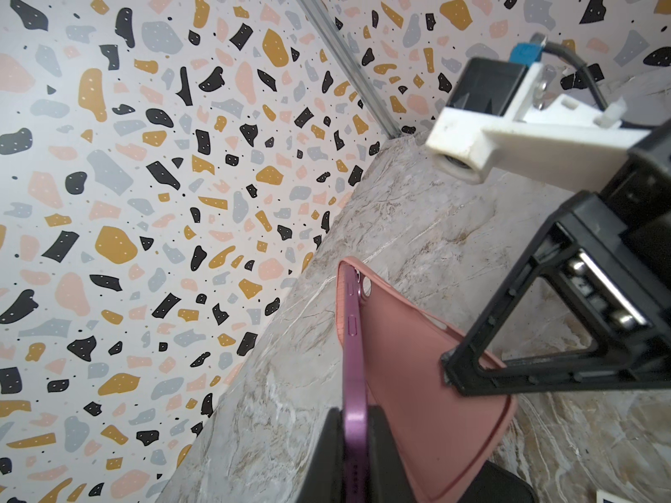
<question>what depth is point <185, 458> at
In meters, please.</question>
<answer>0.605</answer>
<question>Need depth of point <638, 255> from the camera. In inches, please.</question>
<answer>3.4</answer>
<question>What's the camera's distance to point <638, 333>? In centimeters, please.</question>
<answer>8.5</answer>
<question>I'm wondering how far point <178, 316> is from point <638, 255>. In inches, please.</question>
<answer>27.0</answer>
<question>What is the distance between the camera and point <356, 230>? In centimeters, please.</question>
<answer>64.0</answer>
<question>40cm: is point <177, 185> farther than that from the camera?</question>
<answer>yes</answer>
